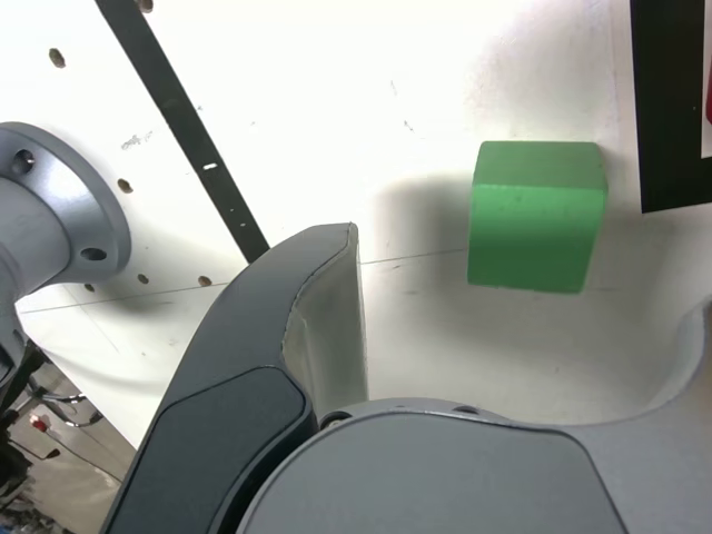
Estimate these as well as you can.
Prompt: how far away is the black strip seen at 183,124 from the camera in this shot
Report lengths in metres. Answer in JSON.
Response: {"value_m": 0.206}

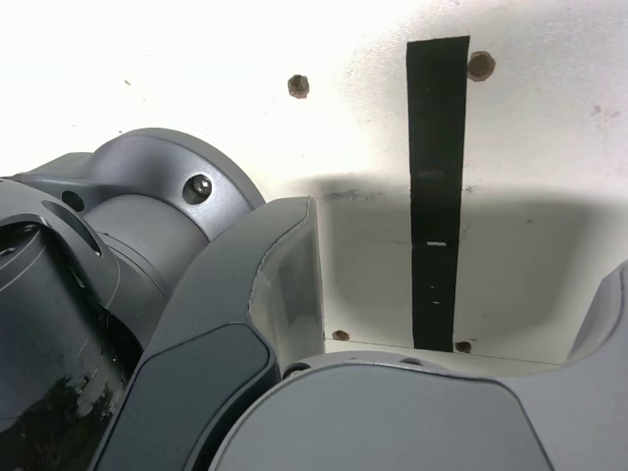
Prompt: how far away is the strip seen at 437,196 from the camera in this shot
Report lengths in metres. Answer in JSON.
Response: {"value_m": 0.155}

